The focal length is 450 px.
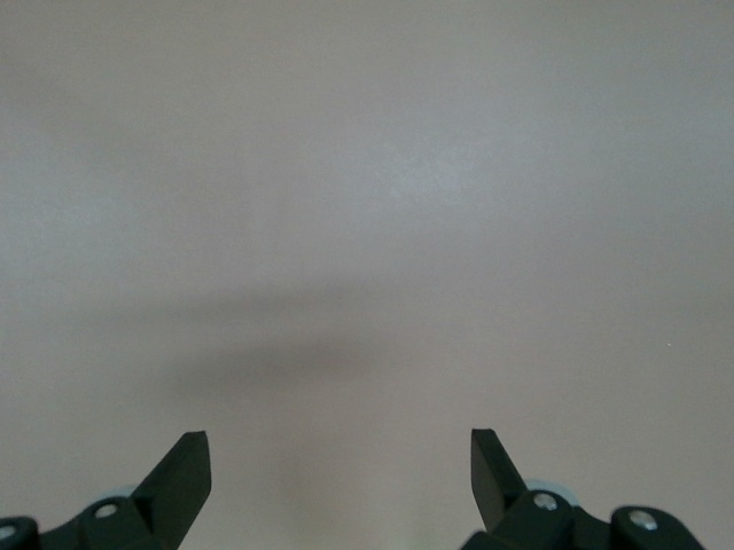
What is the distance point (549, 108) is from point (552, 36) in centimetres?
9.1

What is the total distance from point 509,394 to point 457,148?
353mm

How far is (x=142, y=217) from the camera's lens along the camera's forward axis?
60.3cm

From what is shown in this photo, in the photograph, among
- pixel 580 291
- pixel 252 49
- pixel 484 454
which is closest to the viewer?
pixel 484 454

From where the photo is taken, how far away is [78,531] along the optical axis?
0.10m

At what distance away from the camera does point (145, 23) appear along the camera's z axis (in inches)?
22.56

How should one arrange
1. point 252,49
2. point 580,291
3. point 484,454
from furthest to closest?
1. point 580,291
2. point 252,49
3. point 484,454

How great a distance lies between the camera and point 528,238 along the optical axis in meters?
0.61

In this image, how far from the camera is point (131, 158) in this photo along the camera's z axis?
0.59 meters

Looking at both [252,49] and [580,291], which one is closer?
[252,49]

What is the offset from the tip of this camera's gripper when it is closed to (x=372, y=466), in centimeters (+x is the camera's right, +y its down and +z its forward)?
(1.4, 21.8, 48.2)

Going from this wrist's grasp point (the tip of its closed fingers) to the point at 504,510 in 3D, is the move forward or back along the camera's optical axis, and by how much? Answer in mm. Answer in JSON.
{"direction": "back", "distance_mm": 48}

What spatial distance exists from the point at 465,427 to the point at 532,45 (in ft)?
1.74

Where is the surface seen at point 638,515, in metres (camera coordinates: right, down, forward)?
(0.059, 0.053, 0.097)

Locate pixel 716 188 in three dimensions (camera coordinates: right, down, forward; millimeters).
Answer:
(470, -120, 597)

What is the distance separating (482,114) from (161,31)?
435 mm

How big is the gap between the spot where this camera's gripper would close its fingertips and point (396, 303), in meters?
0.46

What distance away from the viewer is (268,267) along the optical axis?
612mm

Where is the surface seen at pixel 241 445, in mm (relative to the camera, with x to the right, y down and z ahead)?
(-187, 245, 642)

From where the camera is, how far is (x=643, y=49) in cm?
57.5

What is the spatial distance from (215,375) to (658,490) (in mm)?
672

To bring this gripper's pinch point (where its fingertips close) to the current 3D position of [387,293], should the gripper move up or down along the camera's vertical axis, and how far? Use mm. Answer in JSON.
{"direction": "up", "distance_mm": 36}

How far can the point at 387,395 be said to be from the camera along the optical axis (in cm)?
63.3

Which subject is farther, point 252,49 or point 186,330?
point 186,330

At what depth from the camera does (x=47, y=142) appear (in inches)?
23.29

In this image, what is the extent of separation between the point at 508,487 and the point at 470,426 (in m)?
0.56
